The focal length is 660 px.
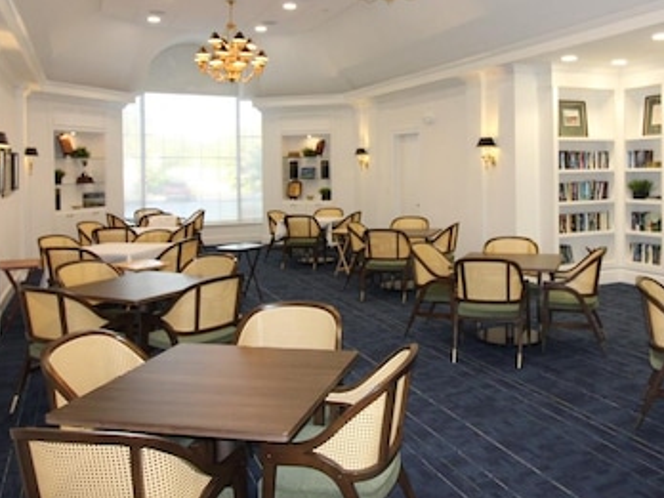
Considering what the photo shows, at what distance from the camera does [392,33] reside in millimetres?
9770

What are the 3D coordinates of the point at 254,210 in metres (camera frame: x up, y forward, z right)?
(0.91, 15.45, -1.73)

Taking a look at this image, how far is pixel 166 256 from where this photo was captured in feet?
23.4

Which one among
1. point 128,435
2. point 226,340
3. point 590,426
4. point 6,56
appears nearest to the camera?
point 128,435

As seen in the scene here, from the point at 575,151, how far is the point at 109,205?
28.7 ft

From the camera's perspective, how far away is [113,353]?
3296mm

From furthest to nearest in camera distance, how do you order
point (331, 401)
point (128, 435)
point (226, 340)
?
point (226, 340) > point (331, 401) > point (128, 435)

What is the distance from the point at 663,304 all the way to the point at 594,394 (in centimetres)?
114

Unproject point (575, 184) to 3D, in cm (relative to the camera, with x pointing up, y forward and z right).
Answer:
(91, 894, 342)

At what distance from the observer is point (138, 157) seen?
14.5m

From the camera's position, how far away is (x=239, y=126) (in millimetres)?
15248

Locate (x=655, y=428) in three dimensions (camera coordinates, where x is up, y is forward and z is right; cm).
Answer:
(-113, 410, 205)

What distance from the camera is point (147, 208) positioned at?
1425 centimetres

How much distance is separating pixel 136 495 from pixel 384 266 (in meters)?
6.34

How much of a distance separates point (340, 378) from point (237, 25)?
30.9 feet

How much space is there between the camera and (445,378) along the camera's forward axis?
207 inches

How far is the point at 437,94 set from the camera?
35.2 ft

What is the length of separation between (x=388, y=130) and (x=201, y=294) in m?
8.27

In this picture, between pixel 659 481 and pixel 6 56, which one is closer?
pixel 659 481

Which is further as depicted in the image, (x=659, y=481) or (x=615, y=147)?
(x=615, y=147)

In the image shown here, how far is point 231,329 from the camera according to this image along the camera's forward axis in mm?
4967

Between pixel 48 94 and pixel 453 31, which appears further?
pixel 48 94

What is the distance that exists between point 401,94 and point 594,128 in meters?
3.76
